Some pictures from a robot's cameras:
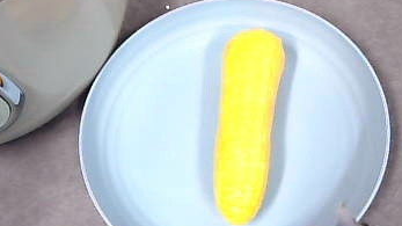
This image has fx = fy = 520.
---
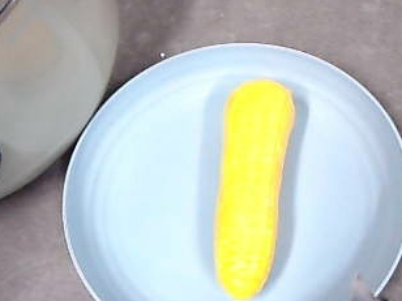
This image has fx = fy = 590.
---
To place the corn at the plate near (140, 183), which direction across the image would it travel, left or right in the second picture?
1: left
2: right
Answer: 1
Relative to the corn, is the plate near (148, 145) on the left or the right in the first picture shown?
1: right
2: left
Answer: 2
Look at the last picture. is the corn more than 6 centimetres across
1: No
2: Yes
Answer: 1
